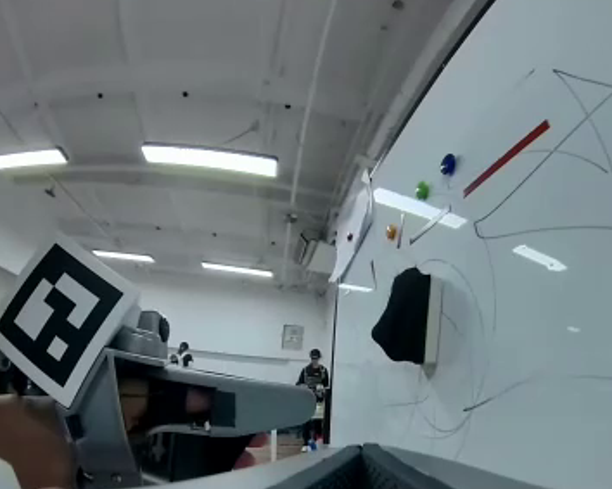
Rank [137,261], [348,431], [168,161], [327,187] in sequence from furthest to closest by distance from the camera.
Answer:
[137,261] > [327,187] > [168,161] > [348,431]

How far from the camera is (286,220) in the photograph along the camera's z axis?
152.03 inches

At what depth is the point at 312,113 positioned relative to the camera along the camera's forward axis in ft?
8.80

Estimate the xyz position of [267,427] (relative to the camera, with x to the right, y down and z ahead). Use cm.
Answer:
(-2.5, 9.5, 11.9)

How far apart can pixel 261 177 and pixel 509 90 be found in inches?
134.48

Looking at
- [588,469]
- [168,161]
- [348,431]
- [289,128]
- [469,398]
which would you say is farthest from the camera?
[289,128]

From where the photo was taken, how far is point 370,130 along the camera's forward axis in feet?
7.55

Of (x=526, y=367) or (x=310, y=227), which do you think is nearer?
(x=526, y=367)

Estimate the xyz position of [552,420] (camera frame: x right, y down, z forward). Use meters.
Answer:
(0.170, 0.115, 0.102)

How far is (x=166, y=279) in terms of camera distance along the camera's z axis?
5.75m

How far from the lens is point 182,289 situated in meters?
5.70

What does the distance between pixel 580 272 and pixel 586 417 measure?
0.338 feet

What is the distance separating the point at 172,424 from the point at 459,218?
34.1 cm

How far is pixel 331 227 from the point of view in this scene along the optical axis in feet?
11.54

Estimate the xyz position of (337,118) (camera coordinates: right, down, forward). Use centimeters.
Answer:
(28.5, -129.7, 267.7)

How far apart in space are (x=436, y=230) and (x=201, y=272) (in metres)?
5.89

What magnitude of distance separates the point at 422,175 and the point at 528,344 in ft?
1.10

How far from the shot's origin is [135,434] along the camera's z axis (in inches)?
4.12

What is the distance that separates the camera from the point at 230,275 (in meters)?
5.74

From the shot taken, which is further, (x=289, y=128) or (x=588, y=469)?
(x=289, y=128)

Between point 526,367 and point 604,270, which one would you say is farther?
point 526,367

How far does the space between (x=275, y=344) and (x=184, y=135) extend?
4.25 metres

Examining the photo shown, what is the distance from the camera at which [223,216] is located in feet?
13.80
